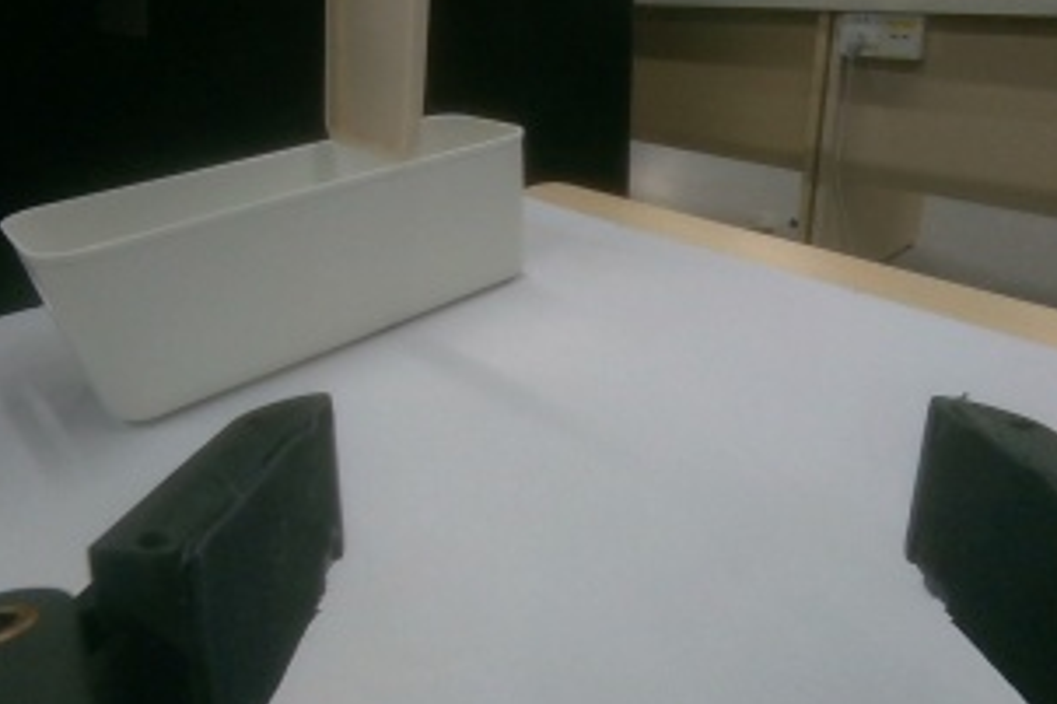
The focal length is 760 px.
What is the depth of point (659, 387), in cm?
38.3
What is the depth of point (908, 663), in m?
0.235
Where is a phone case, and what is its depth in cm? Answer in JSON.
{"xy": [379, 54], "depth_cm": 41.7}
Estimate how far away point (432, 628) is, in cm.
25.8
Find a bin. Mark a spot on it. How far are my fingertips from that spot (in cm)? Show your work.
Where the fingertips would meet: at (615, 430), depth ≈ 11.2 cm
Bin: at (271, 271), depth ≈ 38.8 cm
Ahead = object depth − fingertip depth = 38.8 − 11.2 = 27.6 cm
Right of the fingertips ≈ -15.4 cm
Down from the fingertips ≈ -6.5 cm
Straight-line distance = √(ahead² + right² + down²) = √(27.6² + (-15.4)² + (-6.5)²) = 32.3 cm
